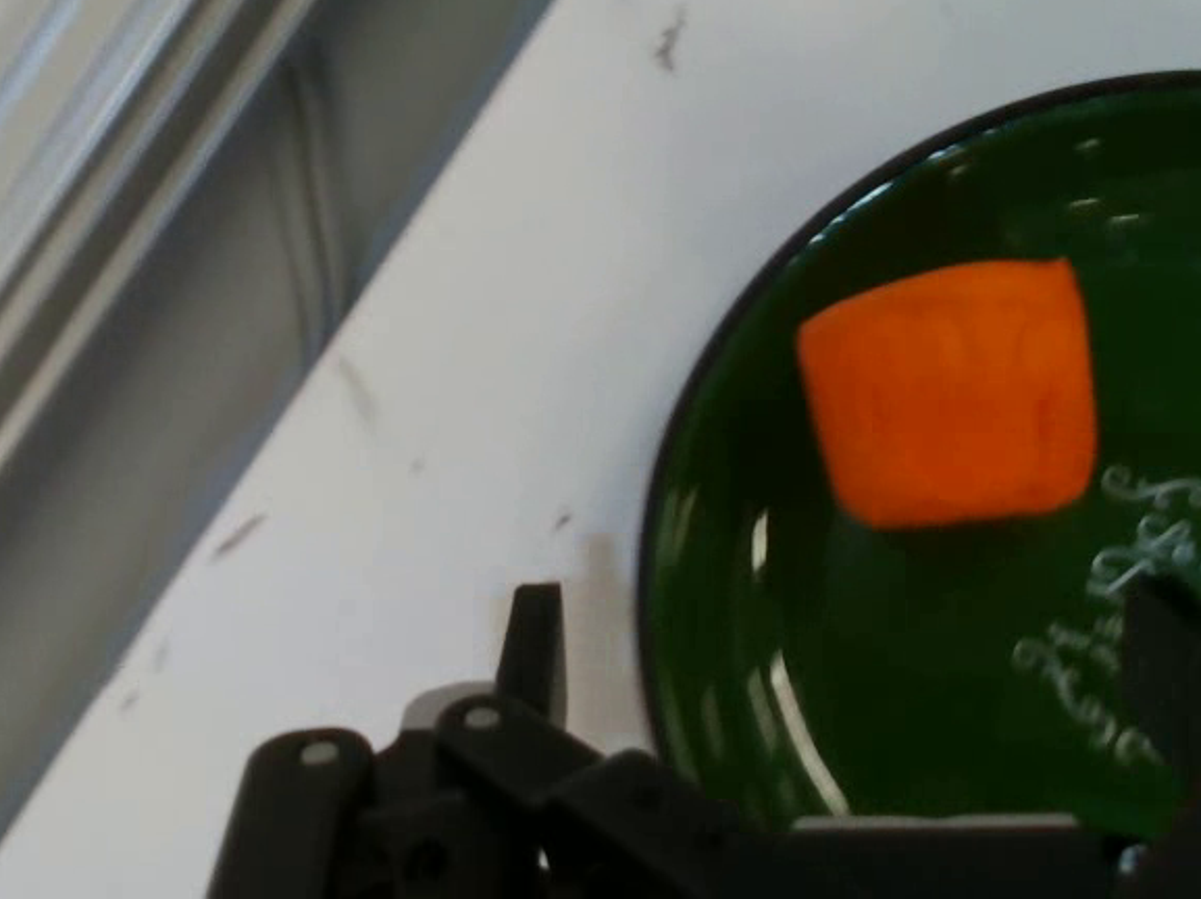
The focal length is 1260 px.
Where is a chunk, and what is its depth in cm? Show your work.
Pixel: (954, 394)
Opposite edges: (808, 416), (1094, 376)
Size in the image = sqrt((1094 - 808)^2 + (416 - 376)^2) = 289 px
True size ≈ 5.9 cm
Distance from the camera = focal length * true size / size in the image = 1260 * 5.9 / 289 = 25.7 cm
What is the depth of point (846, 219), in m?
0.30
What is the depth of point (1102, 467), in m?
0.29
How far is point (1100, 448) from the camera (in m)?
0.29
